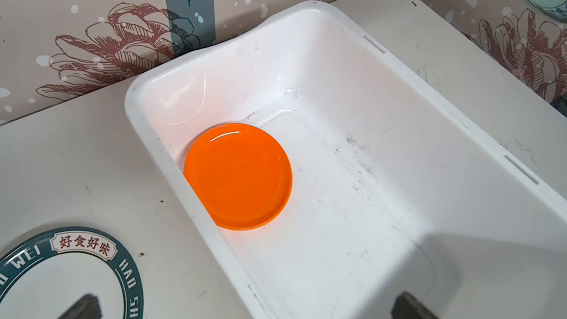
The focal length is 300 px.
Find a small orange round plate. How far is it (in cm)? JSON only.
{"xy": [236, 163], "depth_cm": 43.4}
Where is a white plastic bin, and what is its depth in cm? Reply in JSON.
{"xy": [417, 209], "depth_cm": 42.7}
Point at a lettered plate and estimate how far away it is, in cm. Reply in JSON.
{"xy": [67, 263], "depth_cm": 35.1}
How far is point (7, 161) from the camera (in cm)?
40.7
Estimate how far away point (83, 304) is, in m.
0.087
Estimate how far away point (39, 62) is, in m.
0.422
